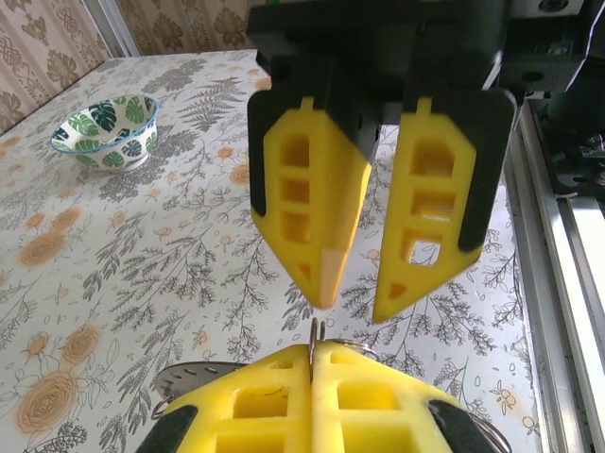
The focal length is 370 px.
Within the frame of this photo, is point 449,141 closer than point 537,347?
Yes

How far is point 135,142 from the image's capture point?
40.2 cm

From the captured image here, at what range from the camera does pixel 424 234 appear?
3.82 inches

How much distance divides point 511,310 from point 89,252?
1.195 ft

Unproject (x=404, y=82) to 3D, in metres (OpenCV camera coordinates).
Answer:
(0.033, -0.048, 0.121)

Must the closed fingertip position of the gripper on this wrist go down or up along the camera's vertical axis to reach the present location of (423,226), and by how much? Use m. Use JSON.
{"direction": "up", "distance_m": 0.034}

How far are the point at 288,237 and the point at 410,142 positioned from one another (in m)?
0.047

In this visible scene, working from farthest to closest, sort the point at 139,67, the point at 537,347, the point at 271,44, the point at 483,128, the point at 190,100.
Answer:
1. the point at 139,67
2. the point at 190,100
3. the point at 537,347
4. the point at 271,44
5. the point at 483,128

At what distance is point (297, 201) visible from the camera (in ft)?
0.374

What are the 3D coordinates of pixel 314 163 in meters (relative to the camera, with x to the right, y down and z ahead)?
(0.002, -0.018, 0.106)

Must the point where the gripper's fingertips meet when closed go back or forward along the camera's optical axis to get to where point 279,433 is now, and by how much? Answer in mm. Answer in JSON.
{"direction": "back", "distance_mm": 36}

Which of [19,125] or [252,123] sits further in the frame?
[19,125]

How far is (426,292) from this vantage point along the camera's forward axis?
10.0 centimetres

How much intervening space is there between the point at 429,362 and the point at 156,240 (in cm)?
26.0

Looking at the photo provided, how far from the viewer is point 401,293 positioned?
0.103 meters

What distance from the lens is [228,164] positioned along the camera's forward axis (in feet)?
1.370

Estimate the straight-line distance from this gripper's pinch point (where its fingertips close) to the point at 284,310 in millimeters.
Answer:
184

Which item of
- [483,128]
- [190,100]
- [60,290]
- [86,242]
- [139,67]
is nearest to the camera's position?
[483,128]

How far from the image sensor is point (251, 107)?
0.110 meters

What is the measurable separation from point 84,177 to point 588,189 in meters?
0.527

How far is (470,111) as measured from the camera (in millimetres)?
86

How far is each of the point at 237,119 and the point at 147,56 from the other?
14.88 inches

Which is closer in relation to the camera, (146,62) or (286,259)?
(286,259)

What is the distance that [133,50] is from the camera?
2.564ft

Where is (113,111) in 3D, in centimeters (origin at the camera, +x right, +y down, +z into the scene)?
(-24.4, -14.7, 46.4)

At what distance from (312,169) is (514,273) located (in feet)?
0.737

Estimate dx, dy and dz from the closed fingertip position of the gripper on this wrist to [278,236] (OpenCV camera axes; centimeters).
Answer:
(-1.0, -3.1, 2.3)
